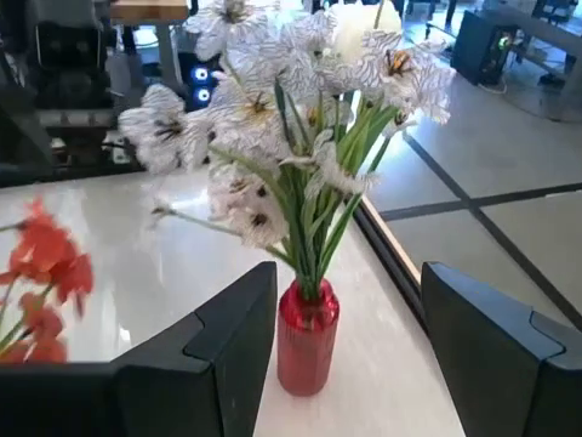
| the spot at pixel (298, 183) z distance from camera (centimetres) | 22.4 |
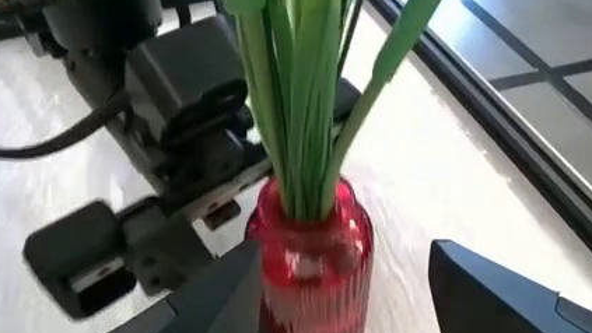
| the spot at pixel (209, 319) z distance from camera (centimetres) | 6.7 |
